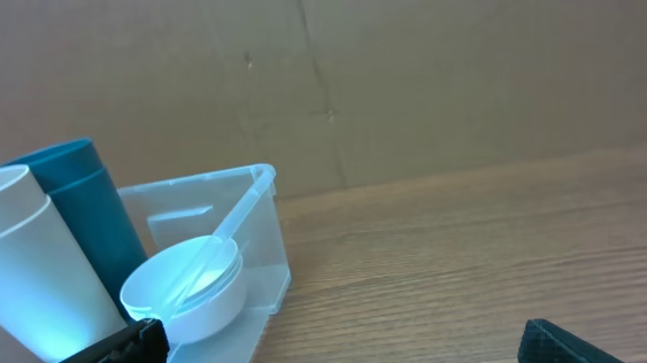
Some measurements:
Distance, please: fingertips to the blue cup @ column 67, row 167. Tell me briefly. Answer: Around 0.382 metres to the blue cup @ column 67, row 167.
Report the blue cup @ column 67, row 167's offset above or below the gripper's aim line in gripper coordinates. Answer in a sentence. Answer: Shift 0.045 metres down.
